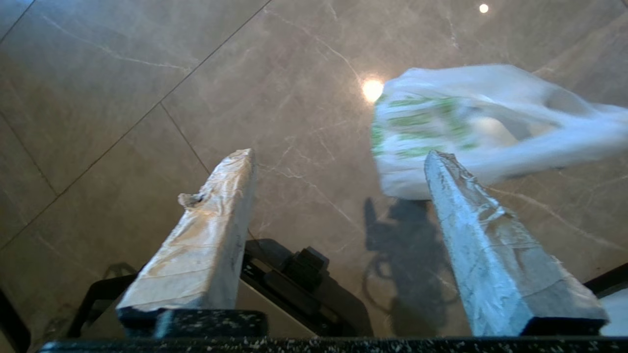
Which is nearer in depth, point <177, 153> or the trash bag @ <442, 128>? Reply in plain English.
Between the trash bag @ <442, 128> and point <177, 153>, the nearer to the camera turns out to be the trash bag @ <442, 128>.

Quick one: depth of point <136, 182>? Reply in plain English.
Relative to the camera, point <136, 182> sits at a depth of 0.768 m.

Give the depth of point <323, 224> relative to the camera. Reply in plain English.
The distance from the camera to point <323, 224> comes out to 0.679 m.

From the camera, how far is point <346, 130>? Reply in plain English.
The z-distance from the camera to point <346, 130> is 0.646 m.

